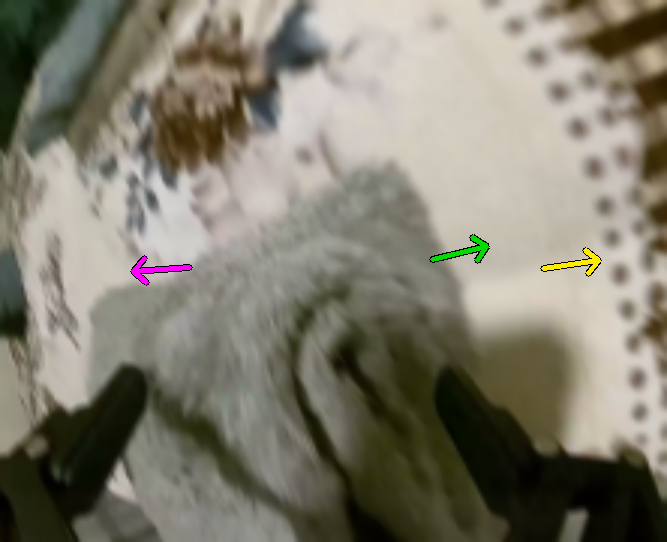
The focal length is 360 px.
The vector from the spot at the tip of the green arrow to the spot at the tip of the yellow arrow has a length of six centimetres.
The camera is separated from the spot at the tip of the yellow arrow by fourteen centimetres.
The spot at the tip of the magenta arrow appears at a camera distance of thirty-three centimetres.
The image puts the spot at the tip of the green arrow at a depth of seventeen centimetres.
